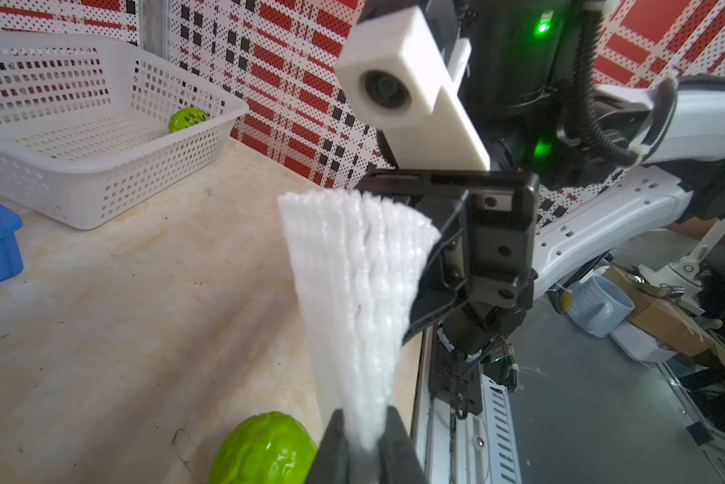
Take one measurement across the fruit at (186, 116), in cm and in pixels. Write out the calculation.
Real span ≈ 5.6 cm
Opposite edges: (169, 123), (203, 111)
Apparent span = √((203 - 169)² + (123 - 111)²) = 36 px
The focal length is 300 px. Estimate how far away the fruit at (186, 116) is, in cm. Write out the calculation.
Depth = focal length · real span / apparent span = 300 · 5.6 / 36 = 46.7 cm
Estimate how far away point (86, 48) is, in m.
0.47
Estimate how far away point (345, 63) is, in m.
0.11
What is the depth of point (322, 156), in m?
0.70
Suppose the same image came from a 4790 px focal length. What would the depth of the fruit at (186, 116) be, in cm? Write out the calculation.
Depth = focal length · real span / apparent span = 4790 · 5.6 / 36 = 745.1 cm
